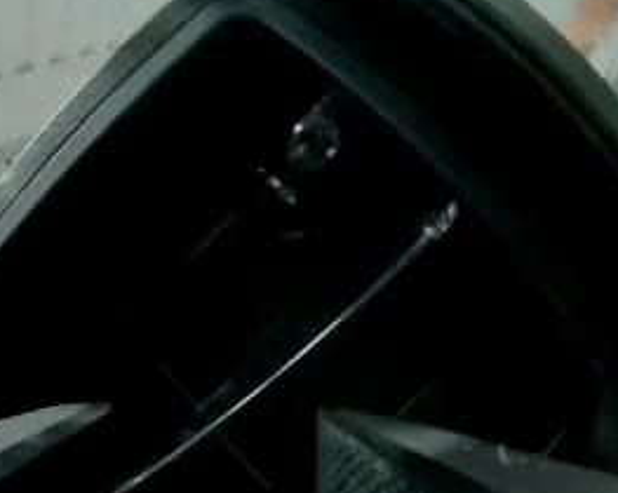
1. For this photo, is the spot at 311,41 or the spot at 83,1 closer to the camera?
the spot at 311,41
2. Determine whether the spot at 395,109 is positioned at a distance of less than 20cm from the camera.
yep
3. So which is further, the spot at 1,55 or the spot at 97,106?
the spot at 1,55
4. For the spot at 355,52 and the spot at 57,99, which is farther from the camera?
the spot at 57,99
